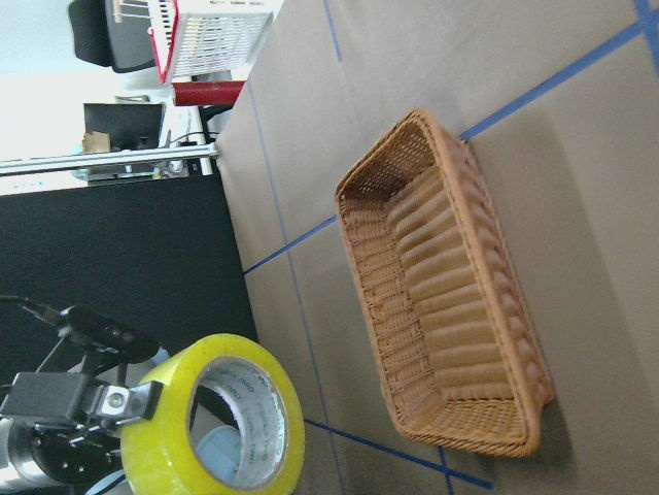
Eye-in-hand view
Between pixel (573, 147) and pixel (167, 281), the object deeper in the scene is pixel (167, 281).
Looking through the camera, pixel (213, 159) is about 1.490 metres away.
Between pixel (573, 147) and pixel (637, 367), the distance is 0.189 metres.
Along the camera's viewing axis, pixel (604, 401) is 0.421 metres out.
